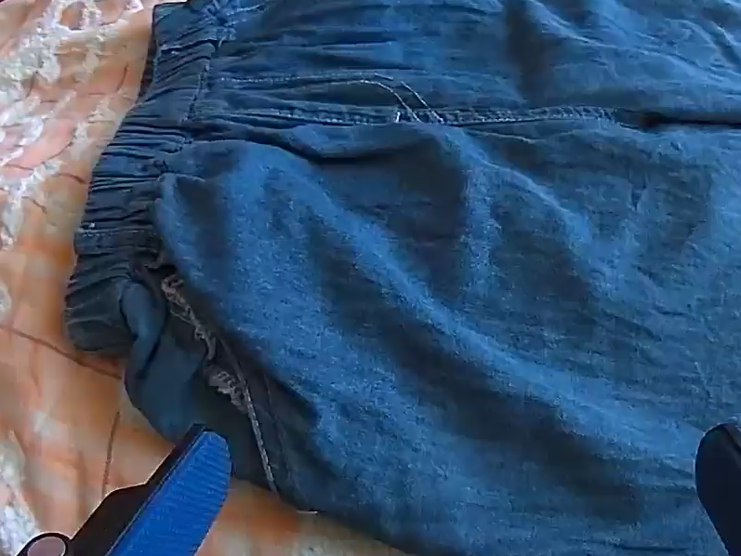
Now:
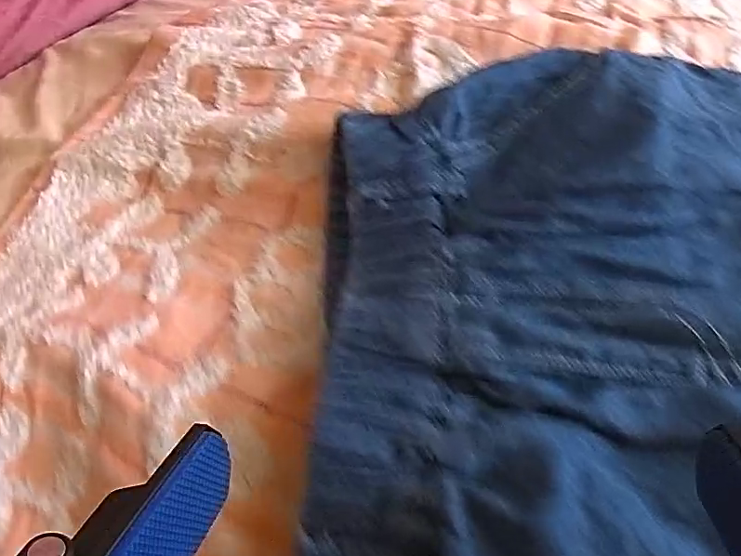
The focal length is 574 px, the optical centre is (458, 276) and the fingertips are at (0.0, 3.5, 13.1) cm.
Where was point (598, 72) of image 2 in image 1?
out of view
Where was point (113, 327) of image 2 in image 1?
out of view
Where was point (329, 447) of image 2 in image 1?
[101, 171]
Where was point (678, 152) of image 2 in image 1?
out of view
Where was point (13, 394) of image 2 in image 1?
out of view
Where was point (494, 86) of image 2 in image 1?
out of view
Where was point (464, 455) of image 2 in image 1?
[185, 163]
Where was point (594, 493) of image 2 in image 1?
[278, 180]
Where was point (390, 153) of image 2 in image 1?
[184, 23]
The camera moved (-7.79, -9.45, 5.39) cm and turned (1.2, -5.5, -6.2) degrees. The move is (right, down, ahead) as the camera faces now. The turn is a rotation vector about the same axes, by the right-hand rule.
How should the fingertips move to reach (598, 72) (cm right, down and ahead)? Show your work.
In image 1: out of view, so can't triangulate
Estimated depth ≈ 23.9 cm
Right of the camera ≈ 6.2 cm
Down from the camera ≈ -9.1 cm
From the fingertips = (right, down, depth) - fingertips = (6.2, -9.1, 23.9) - (0.0, 3.5, 13.1) = (6.2, -12.6, 10.8) cm
Between the fingers? no
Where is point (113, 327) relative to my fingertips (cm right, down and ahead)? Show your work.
In image 1: out of view, so can't triangulate
Estimated depth ≈ 17.9 cm
Right of the camera ≈ -12.4 cm
Down from the camera ≈ 1.9 cm
From the fingertips = (right, down, depth) - fingertips = (-12.4, 1.9, 17.9) - (0.0, 3.5, 13.1) = (-12.4, -1.6, 4.8) cm
Between the fingers? no
